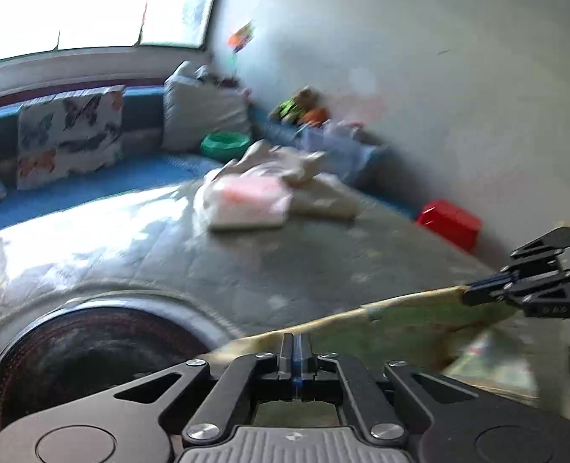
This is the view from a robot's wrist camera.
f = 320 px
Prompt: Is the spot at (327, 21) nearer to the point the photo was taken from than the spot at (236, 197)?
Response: No.

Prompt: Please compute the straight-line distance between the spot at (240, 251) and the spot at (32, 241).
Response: 12.0 inches or so.

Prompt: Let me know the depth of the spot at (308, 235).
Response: That's 18.9 inches.

